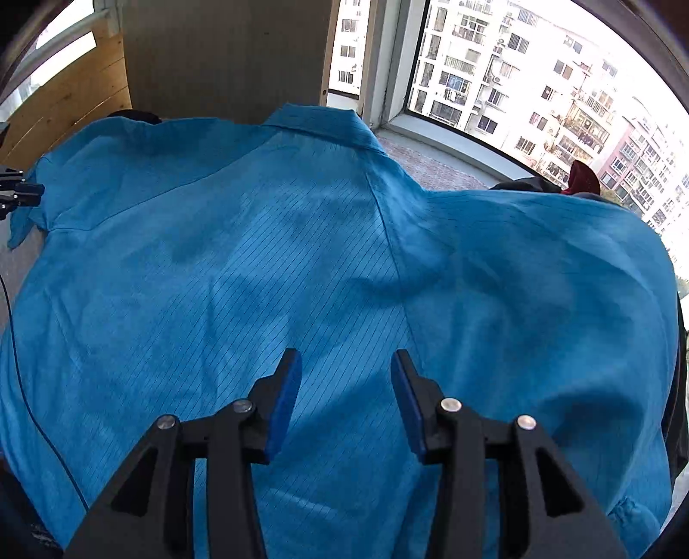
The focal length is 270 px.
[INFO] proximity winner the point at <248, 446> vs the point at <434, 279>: The point at <248, 446>.
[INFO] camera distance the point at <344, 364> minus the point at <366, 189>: -0.055 m.
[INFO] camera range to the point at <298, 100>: 0.250 m.
